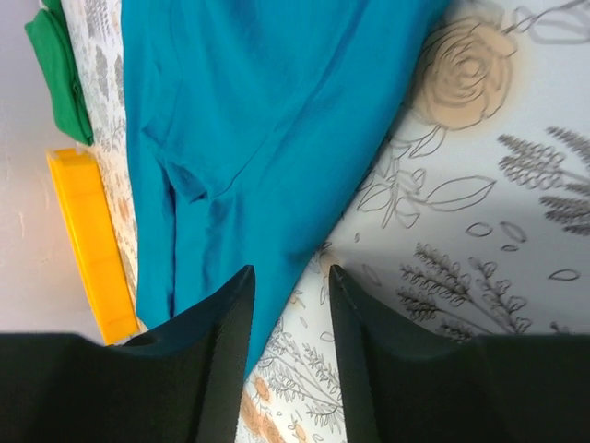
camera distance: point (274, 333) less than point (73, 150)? yep
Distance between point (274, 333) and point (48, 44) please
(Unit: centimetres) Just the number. 60.6
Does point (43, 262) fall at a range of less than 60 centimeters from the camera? nope
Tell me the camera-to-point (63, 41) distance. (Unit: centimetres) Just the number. 51.8
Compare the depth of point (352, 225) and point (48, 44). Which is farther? point (48, 44)
